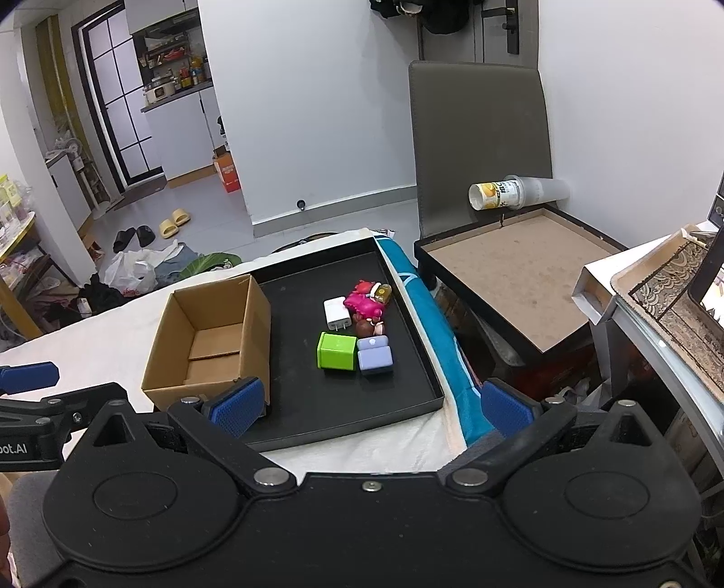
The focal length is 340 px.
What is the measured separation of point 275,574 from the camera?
33mm

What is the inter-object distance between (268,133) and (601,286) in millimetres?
1531

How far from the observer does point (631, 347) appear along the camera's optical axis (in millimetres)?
349

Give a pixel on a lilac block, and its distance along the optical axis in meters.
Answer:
(374, 356), 0.450 meters

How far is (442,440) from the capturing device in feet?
1.282

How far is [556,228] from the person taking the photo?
2.421 ft

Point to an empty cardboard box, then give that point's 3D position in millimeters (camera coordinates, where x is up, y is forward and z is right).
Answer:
[213,335], at (-65, 552, -286)

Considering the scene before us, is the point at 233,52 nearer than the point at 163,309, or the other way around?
the point at 163,309

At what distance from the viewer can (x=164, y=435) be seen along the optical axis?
0.238 ft

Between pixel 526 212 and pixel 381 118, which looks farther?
pixel 381 118

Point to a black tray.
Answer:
[407,398]

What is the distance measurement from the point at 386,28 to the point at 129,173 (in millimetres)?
3002

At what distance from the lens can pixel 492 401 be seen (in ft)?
0.375

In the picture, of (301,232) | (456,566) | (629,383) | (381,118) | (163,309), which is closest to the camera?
(456,566)

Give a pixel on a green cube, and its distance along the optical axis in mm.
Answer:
(336,352), 456 mm

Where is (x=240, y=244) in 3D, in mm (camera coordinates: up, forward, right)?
(287, 1655, -696)

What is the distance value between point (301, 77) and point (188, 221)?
3.979ft

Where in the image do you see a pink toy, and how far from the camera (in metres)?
[364, 302], 0.532 metres

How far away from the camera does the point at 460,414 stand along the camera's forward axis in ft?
1.324

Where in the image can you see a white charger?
(336, 313)

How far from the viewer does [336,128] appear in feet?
4.746

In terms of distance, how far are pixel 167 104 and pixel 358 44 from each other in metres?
1.785

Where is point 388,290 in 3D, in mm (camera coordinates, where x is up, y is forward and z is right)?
(14, 559, 26)
